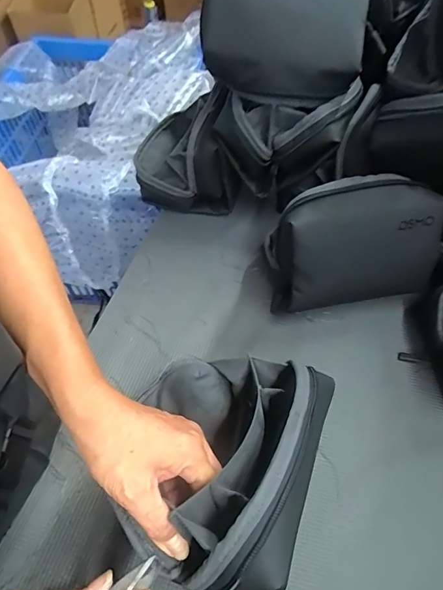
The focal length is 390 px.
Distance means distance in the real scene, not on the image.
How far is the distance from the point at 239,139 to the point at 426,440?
379 millimetres

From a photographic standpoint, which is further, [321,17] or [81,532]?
[321,17]

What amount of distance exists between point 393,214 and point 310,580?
1.064 feet

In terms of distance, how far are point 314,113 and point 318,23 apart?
0.256 ft

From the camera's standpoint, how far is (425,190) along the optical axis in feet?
1.235

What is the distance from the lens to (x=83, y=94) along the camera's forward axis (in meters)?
1.675

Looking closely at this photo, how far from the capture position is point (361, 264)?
1.263 feet

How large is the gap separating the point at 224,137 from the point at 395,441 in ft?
1.246

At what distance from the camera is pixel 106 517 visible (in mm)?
328

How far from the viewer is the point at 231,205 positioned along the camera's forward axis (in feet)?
1.784

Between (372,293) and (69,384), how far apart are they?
0.315m

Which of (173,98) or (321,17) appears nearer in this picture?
(321,17)

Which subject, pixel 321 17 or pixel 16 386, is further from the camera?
pixel 321 17

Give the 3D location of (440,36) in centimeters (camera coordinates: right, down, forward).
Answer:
(18.4, -21.2, 35.0)

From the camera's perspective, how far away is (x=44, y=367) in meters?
0.246

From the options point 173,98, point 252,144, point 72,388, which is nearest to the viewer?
point 72,388

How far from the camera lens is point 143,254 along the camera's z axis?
51.5 cm

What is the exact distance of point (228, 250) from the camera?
1.714 feet

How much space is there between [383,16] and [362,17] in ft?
0.531

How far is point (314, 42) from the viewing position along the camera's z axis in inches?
16.46

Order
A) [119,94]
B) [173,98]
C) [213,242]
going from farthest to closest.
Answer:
[119,94] > [173,98] > [213,242]

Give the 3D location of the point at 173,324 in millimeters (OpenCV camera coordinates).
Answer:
(-53, 37, 451)

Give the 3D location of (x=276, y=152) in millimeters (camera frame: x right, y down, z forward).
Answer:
(65, -158, 471)
